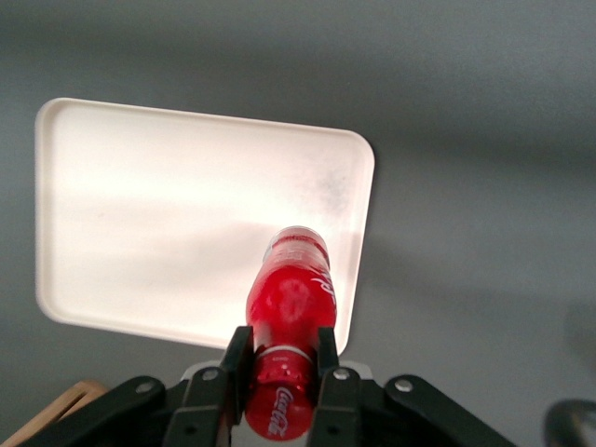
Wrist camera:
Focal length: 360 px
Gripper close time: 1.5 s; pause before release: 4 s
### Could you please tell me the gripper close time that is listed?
1.5 seconds

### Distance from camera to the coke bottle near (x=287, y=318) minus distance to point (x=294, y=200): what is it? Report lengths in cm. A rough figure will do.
-23

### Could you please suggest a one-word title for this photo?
Grasp

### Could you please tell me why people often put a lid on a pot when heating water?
A lid keeps the heat in, so the water boils faster.

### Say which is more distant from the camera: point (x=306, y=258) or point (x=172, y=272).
point (x=172, y=272)

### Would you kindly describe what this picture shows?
A gripper holds a red bottle with white lettering over a pale tray on a grey surface.

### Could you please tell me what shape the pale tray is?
The tray is a rectangle with rounded corners.

